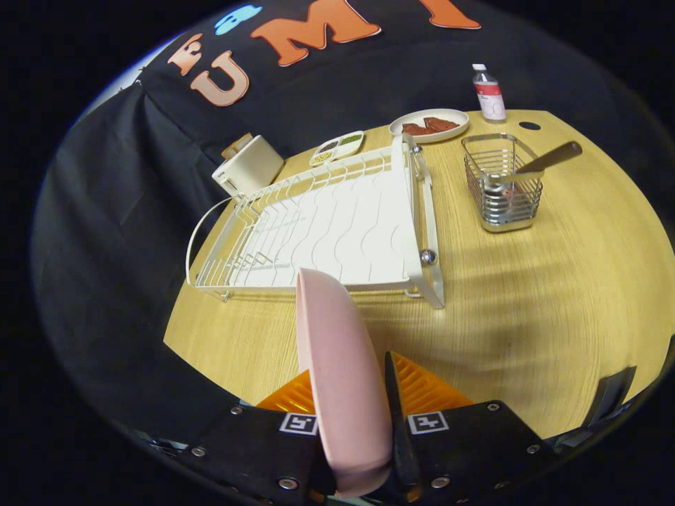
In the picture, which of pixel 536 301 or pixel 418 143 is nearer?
pixel 536 301

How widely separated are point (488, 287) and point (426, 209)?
0.144m

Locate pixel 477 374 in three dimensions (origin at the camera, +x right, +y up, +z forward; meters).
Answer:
(0.124, -0.127, 0.152)

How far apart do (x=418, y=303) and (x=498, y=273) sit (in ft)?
0.319

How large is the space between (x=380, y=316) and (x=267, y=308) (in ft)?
0.614

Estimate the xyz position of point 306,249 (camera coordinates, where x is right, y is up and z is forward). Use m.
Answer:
(-0.051, 0.006, 0.370)

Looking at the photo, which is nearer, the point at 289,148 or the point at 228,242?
the point at 228,242

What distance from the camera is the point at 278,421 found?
61mm

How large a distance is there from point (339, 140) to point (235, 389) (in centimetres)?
70.5

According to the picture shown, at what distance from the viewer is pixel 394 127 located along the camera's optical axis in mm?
474

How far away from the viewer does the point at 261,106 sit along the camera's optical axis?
0.617 m

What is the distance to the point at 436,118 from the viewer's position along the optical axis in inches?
16.90

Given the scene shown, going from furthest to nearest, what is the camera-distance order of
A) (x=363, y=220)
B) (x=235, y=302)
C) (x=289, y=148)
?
1. (x=289, y=148)
2. (x=235, y=302)
3. (x=363, y=220)

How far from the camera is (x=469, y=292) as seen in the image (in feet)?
0.679

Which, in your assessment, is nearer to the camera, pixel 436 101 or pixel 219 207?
pixel 436 101

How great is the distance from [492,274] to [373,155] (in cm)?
26.7

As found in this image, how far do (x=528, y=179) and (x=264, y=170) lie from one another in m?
0.643

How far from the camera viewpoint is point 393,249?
0.944 ft

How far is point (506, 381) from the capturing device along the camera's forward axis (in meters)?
0.131

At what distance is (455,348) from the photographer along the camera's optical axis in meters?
0.179

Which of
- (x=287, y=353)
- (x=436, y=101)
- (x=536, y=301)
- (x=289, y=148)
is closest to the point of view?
(x=536, y=301)

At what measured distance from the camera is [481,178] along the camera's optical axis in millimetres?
179

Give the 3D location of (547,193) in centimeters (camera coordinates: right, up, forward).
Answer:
(28.4, 10.1, 20.8)
